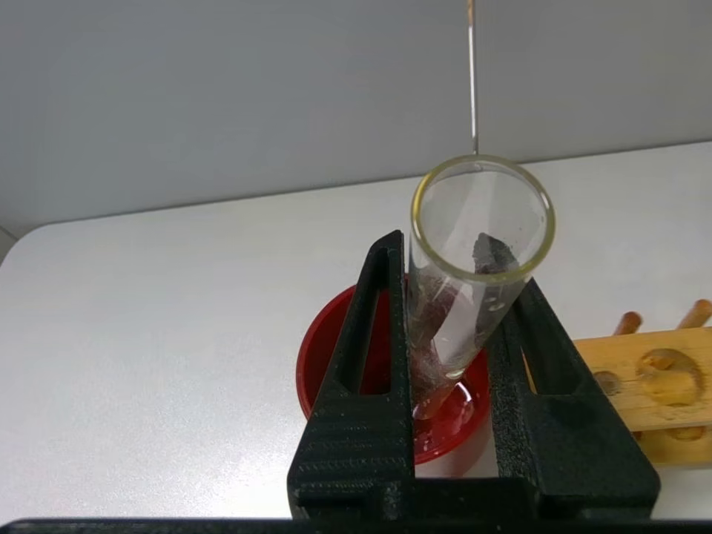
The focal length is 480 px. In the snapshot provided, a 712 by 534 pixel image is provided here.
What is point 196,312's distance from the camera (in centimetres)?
34.6

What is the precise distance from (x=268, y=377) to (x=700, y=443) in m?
0.236

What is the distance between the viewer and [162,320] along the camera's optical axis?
35.0 cm

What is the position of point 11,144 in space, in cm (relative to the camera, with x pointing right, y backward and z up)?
(-24.8, -36.6, 8.9)

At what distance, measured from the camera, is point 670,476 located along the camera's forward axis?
0.719 feet

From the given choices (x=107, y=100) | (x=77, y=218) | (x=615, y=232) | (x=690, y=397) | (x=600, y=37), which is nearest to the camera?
(x=690, y=397)

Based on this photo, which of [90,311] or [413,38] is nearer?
[413,38]

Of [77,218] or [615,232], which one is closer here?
[615,232]

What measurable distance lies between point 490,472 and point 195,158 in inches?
11.52

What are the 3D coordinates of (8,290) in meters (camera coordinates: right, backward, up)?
(-0.275, -0.405, -0.018)

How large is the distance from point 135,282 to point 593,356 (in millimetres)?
327

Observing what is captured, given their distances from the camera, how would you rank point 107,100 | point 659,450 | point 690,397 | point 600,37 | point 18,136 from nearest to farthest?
point 690,397 → point 659,450 → point 600,37 → point 107,100 → point 18,136

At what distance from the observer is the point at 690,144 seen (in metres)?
0.327

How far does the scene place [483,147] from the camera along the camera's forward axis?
0.342 m

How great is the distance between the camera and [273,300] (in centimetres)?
33.6

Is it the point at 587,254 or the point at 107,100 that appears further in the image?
the point at 107,100

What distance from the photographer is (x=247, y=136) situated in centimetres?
34.7

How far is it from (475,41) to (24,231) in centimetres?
41.6

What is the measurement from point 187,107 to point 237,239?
0.101 metres

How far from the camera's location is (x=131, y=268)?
386mm

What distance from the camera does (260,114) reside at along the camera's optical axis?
0.331 m

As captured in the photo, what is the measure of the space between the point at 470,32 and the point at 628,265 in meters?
0.172

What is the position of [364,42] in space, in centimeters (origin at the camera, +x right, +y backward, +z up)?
(0.6, -28.4, 13.4)
